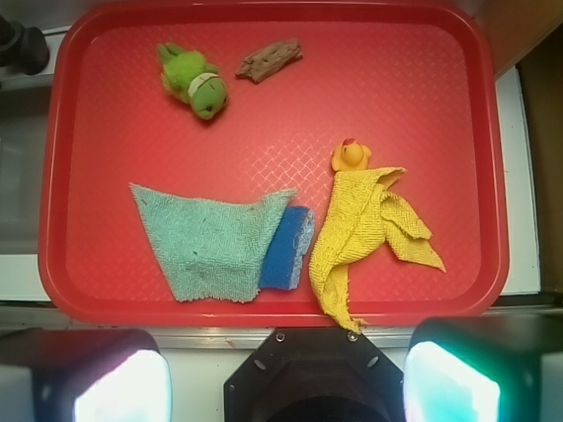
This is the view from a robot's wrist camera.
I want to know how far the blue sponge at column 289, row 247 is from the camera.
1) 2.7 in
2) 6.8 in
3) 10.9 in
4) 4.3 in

3

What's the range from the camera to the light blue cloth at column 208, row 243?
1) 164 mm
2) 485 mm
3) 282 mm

3

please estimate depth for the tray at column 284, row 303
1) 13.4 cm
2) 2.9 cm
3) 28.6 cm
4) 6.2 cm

3

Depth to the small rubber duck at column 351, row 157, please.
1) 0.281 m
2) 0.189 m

1

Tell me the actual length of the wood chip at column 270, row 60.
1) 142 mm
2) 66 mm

2

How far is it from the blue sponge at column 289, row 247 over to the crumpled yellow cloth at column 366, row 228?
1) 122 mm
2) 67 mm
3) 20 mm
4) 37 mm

2

